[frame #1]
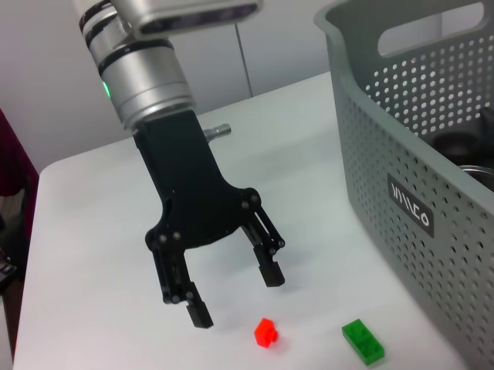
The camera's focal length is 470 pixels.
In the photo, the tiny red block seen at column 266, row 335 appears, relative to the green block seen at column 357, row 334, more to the left.
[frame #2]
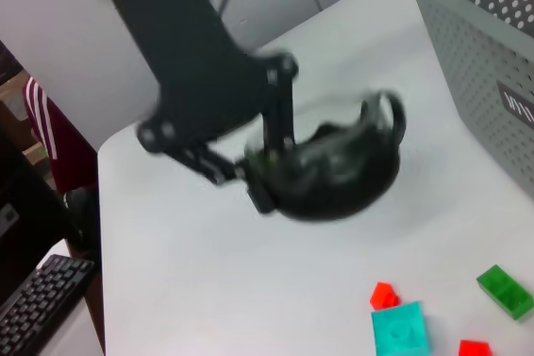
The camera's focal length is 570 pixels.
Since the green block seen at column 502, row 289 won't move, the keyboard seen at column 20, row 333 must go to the right in the image to meet it.
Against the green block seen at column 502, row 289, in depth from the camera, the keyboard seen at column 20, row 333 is farther.
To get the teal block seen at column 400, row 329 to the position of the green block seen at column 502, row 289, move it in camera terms 0.06 meters right, 0.03 meters up and 0.01 meters back.
